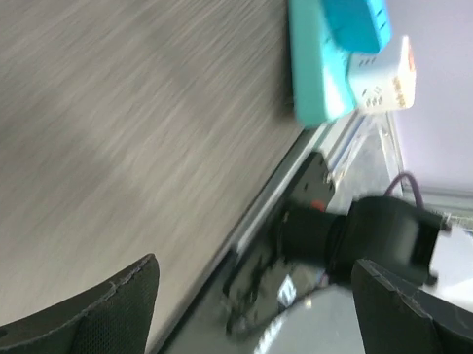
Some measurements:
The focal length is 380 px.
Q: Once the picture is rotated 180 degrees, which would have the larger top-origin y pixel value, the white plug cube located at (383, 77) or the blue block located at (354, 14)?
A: the blue block
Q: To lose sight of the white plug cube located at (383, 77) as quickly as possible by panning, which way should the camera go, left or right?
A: left
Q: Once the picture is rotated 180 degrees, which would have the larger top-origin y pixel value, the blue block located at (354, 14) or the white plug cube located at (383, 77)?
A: the blue block
